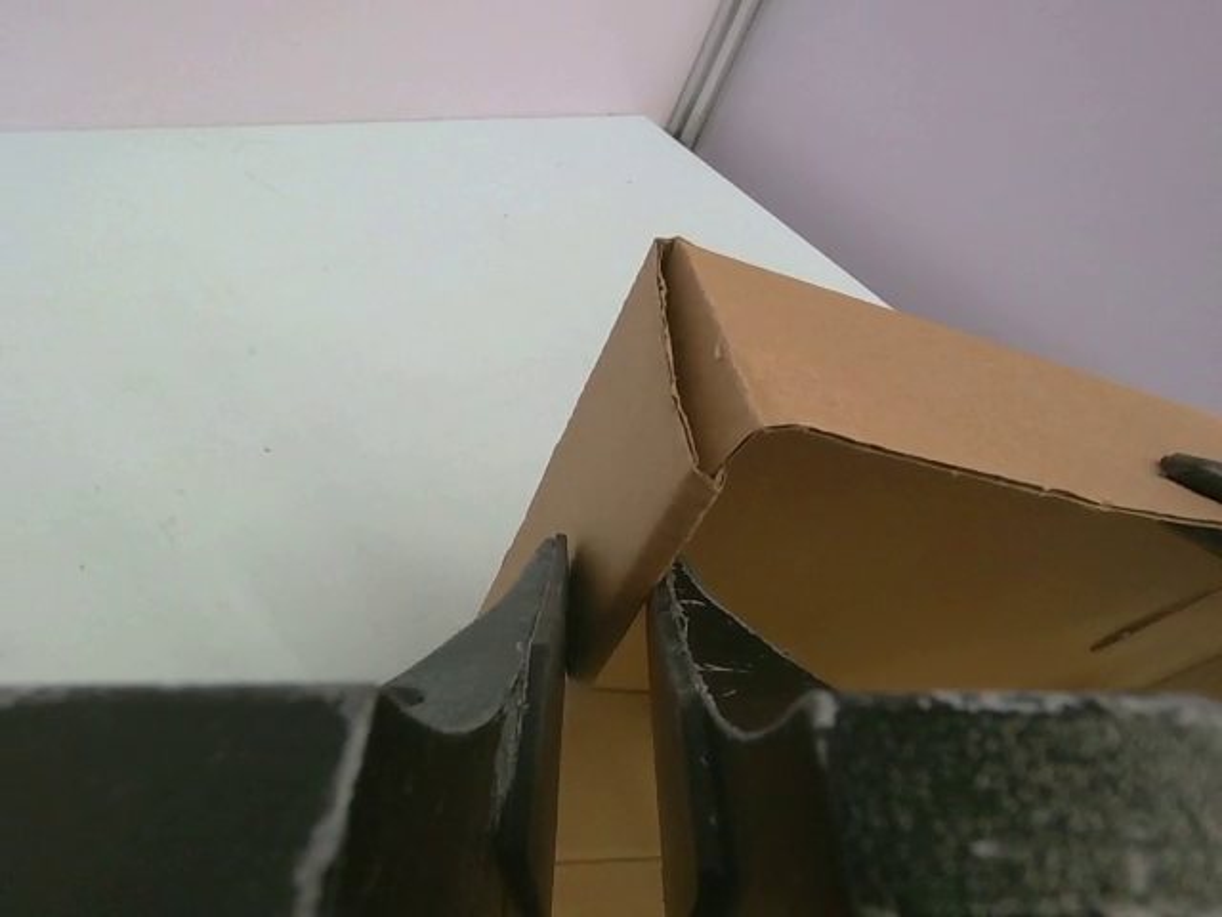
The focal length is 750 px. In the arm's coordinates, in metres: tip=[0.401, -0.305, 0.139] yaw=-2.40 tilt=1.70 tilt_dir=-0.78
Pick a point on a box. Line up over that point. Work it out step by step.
Box: at (739, 402)
Going straight down, the gripper lands at: (608, 553)
Offset right in the image ≈ 0.001 m
Offset up in the image ≈ -0.012 m (measured parallel to the ground, though from here the point appears above the landing spot)
Image right, in the arm's axes = (cos(yaw), sin(yaw)) = (cos(-2.40), sin(-2.40)) = (-0.737, -0.675)
Image up, in the arm's axes = (-sin(yaw), cos(yaw)) = (0.675, -0.737)
Move = offset right · image right + offset up · image up = 0.001 · (-0.737, -0.675) + (-0.012) · (0.675, -0.737) = (-0.009, 0.008) m
Target = tip + move = (0.401, -0.305) + (-0.009, 0.008) = (0.392, -0.297) m
Distance to move = √((-0.009)² + 0.008²) = 0.012 m
Lined up already (within 0.02 m)? 0.012 < 0.02, so yes
